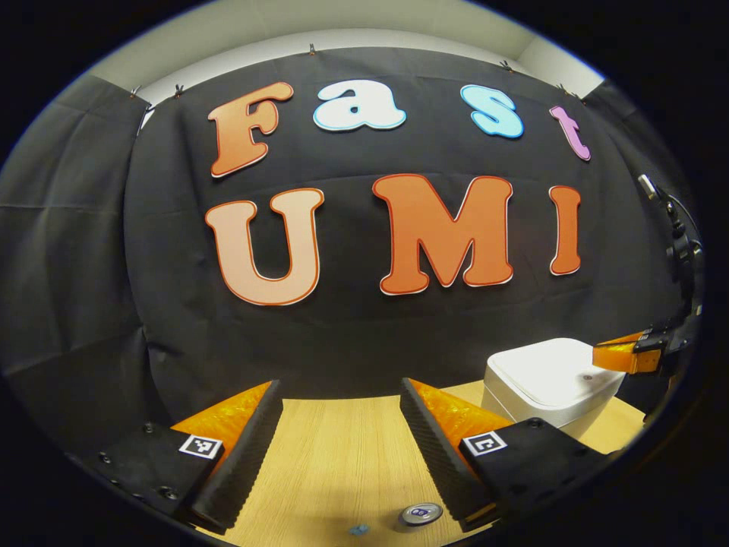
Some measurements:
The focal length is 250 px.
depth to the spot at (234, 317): 0.464 metres
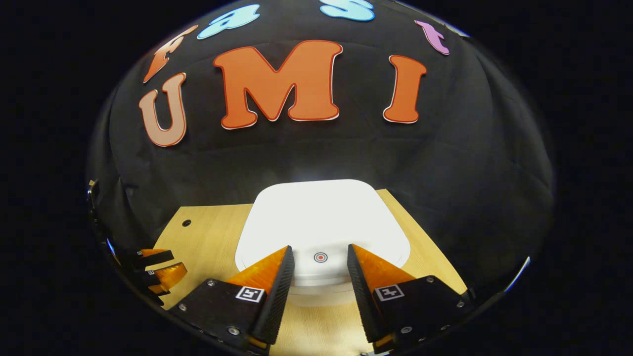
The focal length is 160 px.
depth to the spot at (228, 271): 0.349 metres
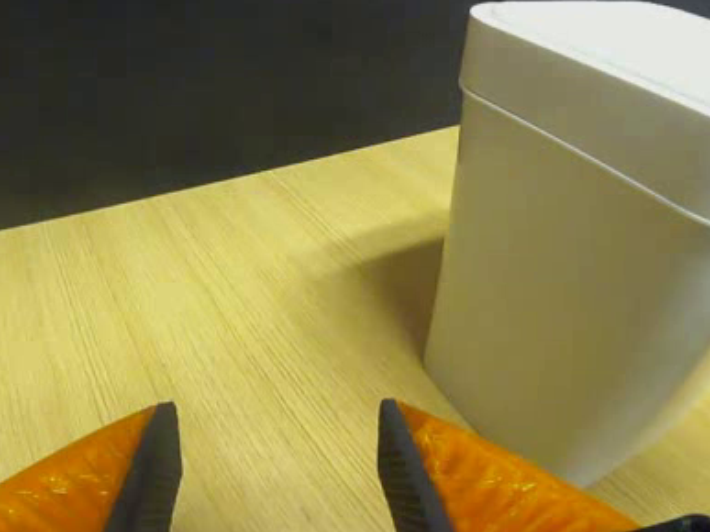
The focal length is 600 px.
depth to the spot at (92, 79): 0.407 metres
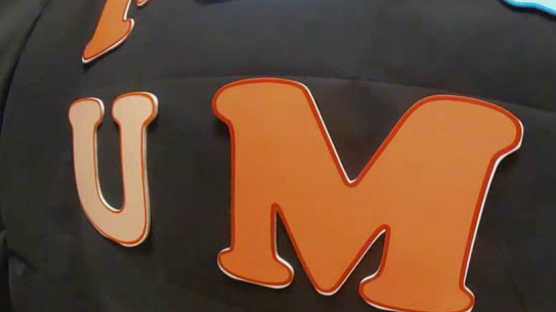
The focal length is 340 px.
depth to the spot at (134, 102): 0.481 metres
